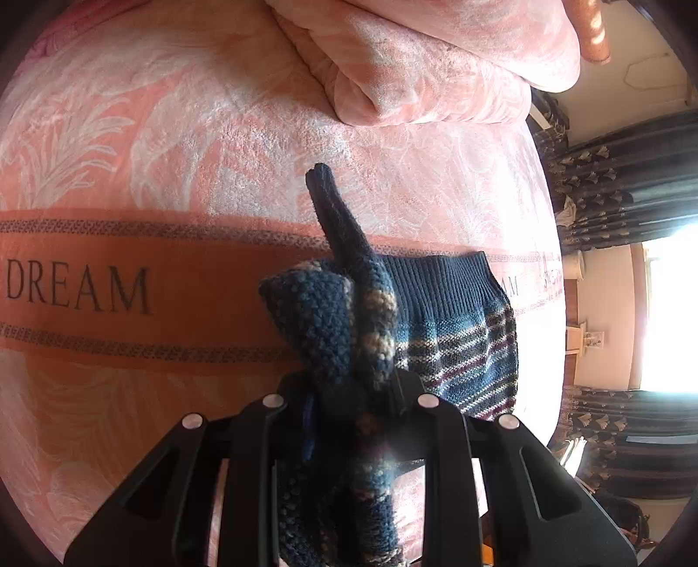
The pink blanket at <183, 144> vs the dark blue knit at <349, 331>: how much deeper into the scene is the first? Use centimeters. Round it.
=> In this image, the pink blanket at <183, 144> is behind the dark blue knit at <349, 331> by roughly 10 cm.
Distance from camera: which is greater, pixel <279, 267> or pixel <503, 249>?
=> Between pixel <503, 249> and pixel <279, 267>, the one that lies farther from the camera is pixel <503, 249>.
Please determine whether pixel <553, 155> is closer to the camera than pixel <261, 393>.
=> nope
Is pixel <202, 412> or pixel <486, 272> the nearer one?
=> Between pixel <202, 412> and pixel <486, 272>, the one that comes first in depth is pixel <202, 412>.
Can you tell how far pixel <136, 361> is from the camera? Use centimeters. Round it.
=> The camera sees pixel <136, 361> at a depth of 17 cm.
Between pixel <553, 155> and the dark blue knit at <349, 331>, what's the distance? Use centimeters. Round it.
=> The distance separating pixel <553, 155> and the dark blue knit at <349, 331> is roughly 270 cm.
